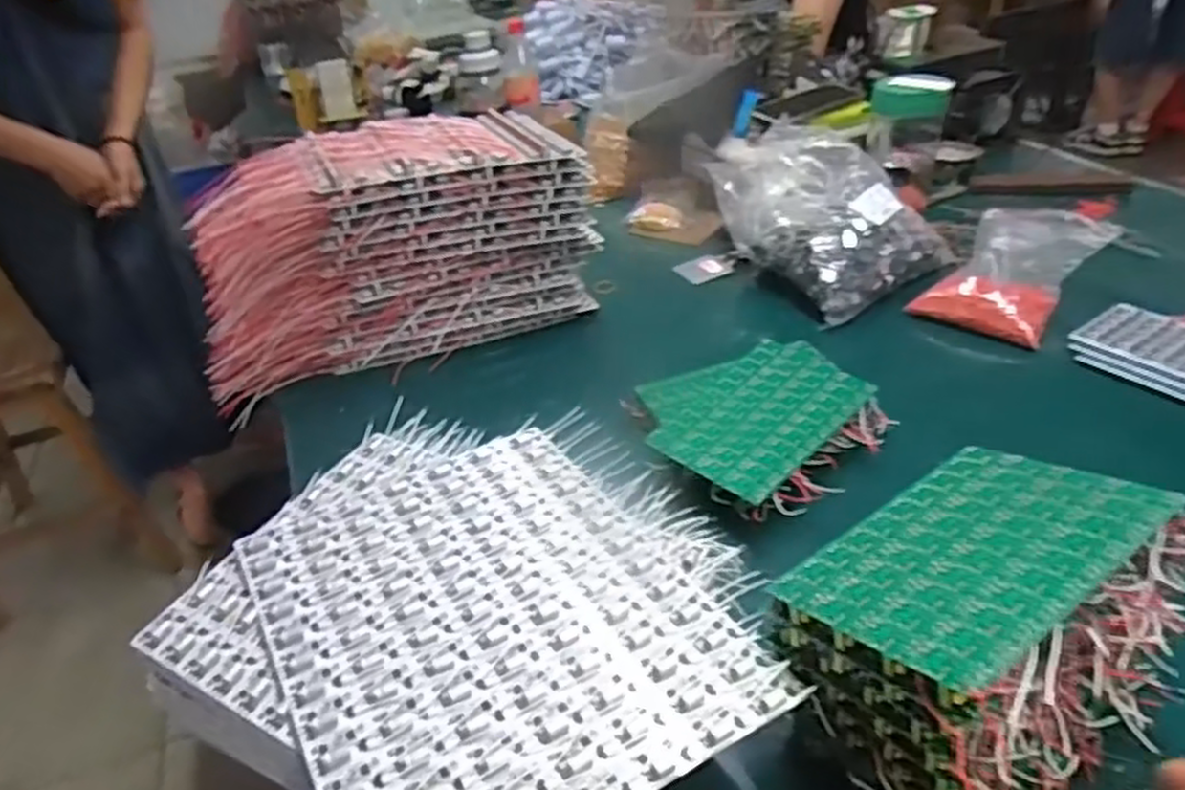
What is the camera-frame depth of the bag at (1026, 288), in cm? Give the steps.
Edge pixels: (904, 310), (1122, 230)
Actual size parallel to the image plane ≈ 25.3 cm
Apparent size = √((1122 - 904)² + (310 - 230)²) = 232 px
Focal length ≈ 770 px
Distance = focal length × actual size / apparent size = 770 × 25.3 / 232 = 84.0 cm
